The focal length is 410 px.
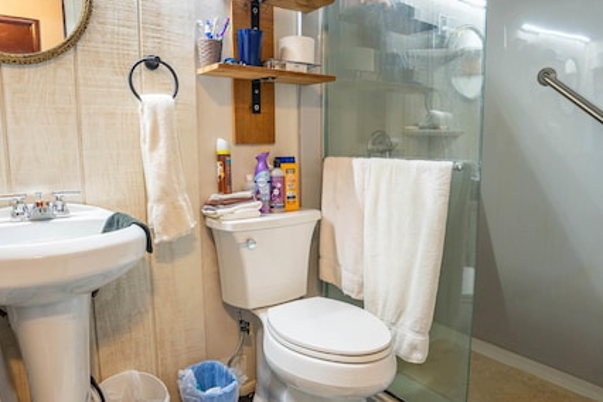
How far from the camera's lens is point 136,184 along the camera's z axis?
140cm

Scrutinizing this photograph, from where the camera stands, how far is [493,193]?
2108mm

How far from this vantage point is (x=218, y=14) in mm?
1534

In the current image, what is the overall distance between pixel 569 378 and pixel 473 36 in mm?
1565

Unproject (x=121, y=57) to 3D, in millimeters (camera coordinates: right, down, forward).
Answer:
(-583, -464, 1340)

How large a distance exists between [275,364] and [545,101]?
65.9 inches

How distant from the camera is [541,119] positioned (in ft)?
6.31

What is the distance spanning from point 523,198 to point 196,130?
5.12 feet

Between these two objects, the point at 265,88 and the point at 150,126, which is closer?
the point at 150,126

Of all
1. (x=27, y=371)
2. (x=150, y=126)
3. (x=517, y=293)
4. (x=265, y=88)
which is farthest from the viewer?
(x=517, y=293)

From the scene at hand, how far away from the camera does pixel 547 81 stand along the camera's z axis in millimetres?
1870

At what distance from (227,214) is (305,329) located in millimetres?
485

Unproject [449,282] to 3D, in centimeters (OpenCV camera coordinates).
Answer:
(50, 27, 139)

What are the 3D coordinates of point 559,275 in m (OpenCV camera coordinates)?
(1.19, 0.34, 1.90)

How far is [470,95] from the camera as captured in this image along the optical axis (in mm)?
1265

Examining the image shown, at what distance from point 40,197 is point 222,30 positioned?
815mm

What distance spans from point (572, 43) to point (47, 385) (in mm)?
2296

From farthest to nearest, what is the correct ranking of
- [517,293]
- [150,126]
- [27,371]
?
1. [517,293]
2. [150,126]
3. [27,371]

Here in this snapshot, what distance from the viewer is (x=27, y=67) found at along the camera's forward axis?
121 centimetres

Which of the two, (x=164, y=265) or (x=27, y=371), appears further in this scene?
(x=164, y=265)

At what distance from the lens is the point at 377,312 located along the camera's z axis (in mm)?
1490

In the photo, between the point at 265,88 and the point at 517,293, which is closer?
the point at 265,88

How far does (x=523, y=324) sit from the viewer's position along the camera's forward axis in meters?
2.02
